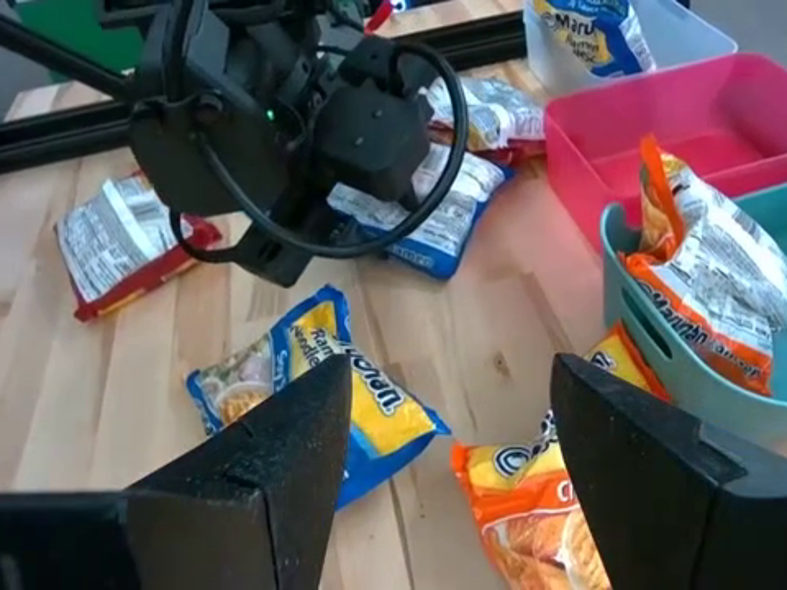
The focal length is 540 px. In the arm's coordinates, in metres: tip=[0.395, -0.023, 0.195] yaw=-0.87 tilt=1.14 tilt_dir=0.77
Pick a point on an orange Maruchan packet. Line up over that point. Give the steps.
Orange Maruchan packet: pixel (709, 267)
Going straight down, the gripper lands: below the image
Gap right in the image: about 0.125 m
Gap up in the image: about 0.138 m
Image right, in the arm's axes = (cos(yaw), sin(yaw)) = (cos(-0.87), sin(-0.87)) = (0.645, -0.764)
Image up, in the arm's axes = (-sin(yaw), cos(yaw)) = (0.764, 0.645)
Move = gap right * image right + gap up * image up = 0.125 * (0.645, -0.764) + 0.138 * (0.764, 0.645) = (0.186, -0.006) m
Goal = tip + move = (0.395, -0.023) + (0.186, -0.006) = (0.581, -0.029) m
Length of the move = sqrt(0.186^2 + (-0.006)^2) = 0.186 m
Lined up before moving (within 0.02 m)? 0.186 >= 0.02, so no
